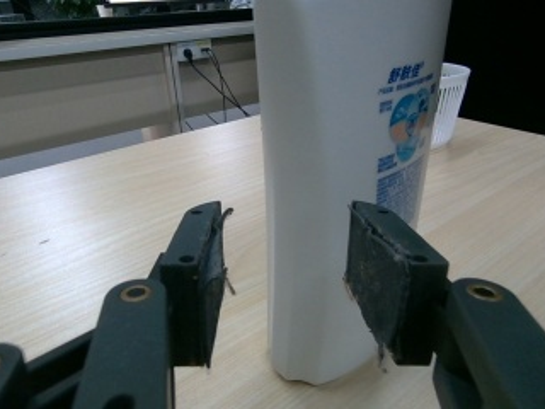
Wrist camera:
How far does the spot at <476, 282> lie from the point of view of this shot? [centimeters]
7.2 cm
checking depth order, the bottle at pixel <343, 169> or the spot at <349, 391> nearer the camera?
The bottle at pixel <343, 169>
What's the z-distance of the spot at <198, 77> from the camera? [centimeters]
163.1 cm
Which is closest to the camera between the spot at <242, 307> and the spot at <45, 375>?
The spot at <45, 375>
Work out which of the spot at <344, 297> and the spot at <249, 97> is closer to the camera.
The spot at <344, 297>
